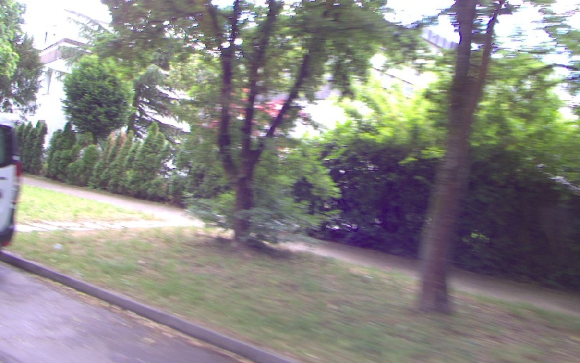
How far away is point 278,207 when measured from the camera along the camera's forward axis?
26.1 feet

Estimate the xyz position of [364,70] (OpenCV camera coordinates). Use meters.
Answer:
(1.36, -1.95, 8.63)

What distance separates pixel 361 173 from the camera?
36.2 ft

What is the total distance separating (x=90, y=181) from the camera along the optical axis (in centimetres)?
1588

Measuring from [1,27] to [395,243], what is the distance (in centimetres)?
1559

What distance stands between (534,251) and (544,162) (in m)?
2.33

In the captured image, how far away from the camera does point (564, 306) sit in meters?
7.36

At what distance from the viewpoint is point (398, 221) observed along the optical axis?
37.0 feet

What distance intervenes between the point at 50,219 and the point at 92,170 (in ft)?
26.0

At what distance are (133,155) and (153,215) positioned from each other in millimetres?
4588

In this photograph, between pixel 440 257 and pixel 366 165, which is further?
pixel 366 165

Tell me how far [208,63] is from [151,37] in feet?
6.86

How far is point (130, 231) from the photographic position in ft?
26.5

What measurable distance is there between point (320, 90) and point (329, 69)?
1.49m

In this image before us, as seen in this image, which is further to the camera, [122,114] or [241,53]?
[122,114]

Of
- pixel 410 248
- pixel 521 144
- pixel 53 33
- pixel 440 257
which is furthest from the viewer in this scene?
pixel 53 33

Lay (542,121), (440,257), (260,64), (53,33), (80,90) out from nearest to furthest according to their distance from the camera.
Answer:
(440,257)
(260,64)
(542,121)
(80,90)
(53,33)

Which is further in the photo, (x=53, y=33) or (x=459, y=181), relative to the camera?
(x=53, y=33)

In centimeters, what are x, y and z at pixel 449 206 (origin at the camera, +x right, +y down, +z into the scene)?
(172, 26, 511)

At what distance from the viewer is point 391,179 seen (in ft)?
36.6

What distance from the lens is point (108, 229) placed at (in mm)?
8512

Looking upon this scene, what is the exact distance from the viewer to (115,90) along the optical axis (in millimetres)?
16723

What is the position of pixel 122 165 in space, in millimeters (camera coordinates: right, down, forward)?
(-5292, -490, 14952)
